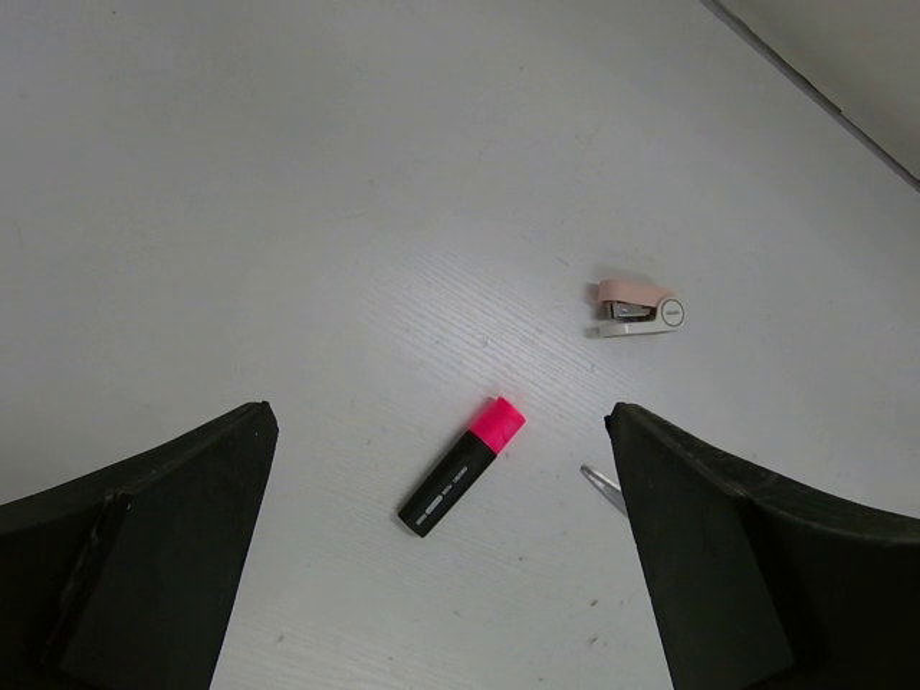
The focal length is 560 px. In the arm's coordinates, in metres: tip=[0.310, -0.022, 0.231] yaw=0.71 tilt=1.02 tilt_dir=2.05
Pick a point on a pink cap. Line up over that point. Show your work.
Pink cap: pixel (498, 423)
Spot straight below the gripper: (336, 410)
Gap right in the picture ≈ 0.105 m
Gap up in the picture ≈ -0.010 m
Picture right, in the arm's axes = (cos(yaw), sin(yaw)) = (cos(0.71), sin(0.71)) = (0.758, 0.652)
Picture up, in the arm's axes = (-sin(yaw), cos(yaw)) = (-0.652, 0.758)
Move = gap right × picture right + gap up × picture up = 0.105 × (0.758, 0.652) + (-0.010) × (-0.652, 0.758) = (0.086, 0.061) m
New position = tip + move = (0.310, -0.022) + (0.086, 0.061) = (0.396, 0.039) m
Distance to move = √(0.086² + 0.061²) = 0.105 m
Lined up before moving (within 0.02 m)? 0.105 ≥ 0.02, so no
